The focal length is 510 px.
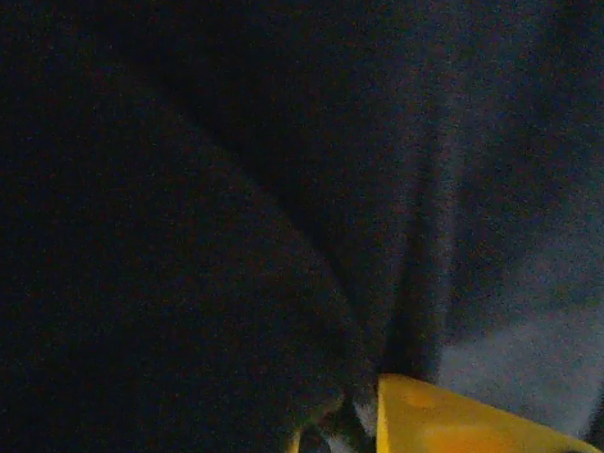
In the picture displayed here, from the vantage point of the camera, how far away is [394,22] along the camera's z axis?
0.097 m

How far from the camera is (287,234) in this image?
0.297 feet

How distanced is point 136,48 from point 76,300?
0.038 m

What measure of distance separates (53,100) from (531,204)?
14.5 cm

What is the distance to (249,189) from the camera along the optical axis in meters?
0.086

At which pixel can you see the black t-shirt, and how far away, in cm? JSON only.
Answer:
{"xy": [244, 134], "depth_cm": 8.9}

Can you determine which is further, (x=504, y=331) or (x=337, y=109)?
(x=504, y=331)

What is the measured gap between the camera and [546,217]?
0.551 ft

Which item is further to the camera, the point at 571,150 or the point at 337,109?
the point at 571,150

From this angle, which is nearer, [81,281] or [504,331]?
[81,281]

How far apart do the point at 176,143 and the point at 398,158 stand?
4.8cm

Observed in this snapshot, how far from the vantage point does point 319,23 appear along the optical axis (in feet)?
0.290

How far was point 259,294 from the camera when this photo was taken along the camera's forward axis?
0.287ft

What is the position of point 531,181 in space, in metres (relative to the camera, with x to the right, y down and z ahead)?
(0.076, -0.015, 0.162)

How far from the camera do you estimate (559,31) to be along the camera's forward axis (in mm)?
149

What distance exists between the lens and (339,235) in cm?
10.3

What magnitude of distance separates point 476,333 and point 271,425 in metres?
0.111

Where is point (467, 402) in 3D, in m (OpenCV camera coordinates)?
(0.025, 0.027, 0.077)
